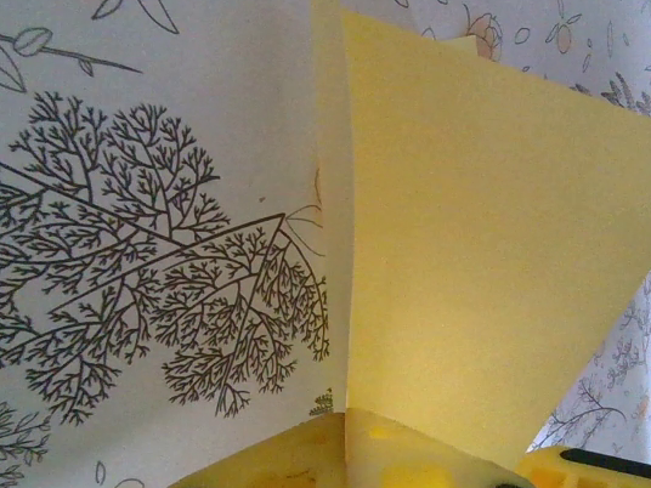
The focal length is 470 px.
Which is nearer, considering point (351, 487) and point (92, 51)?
point (351, 487)

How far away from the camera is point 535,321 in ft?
0.48

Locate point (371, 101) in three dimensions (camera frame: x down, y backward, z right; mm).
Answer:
(-34, -113, 11)

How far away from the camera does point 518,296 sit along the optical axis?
0.14 metres

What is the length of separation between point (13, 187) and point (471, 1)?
0.405 ft

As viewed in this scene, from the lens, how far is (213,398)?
0.11m

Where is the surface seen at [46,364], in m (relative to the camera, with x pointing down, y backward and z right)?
(0.022, -0.085, -0.050)

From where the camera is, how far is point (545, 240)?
143 mm

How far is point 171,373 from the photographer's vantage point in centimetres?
9.9

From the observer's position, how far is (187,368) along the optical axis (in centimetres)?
10.1

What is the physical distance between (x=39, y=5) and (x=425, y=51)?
0.08 m

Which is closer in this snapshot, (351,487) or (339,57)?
(351,487)

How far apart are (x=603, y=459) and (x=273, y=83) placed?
14.2cm

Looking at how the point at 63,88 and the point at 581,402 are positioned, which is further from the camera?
the point at 581,402

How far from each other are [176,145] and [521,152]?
0.308ft

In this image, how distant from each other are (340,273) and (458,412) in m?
0.06

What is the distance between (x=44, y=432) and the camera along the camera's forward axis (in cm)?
8.6

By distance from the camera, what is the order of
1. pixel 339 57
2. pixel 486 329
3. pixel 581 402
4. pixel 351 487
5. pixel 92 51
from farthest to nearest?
pixel 581 402 > pixel 486 329 > pixel 339 57 > pixel 92 51 > pixel 351 487

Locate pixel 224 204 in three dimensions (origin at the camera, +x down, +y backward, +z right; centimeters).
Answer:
(-0.8, -10.0, -2.1)

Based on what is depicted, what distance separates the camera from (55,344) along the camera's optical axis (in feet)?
0.28

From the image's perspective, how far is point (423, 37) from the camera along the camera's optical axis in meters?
0.12

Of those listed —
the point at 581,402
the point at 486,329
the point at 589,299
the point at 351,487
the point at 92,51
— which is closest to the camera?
the point at 351,487

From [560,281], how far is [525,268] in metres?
0.02
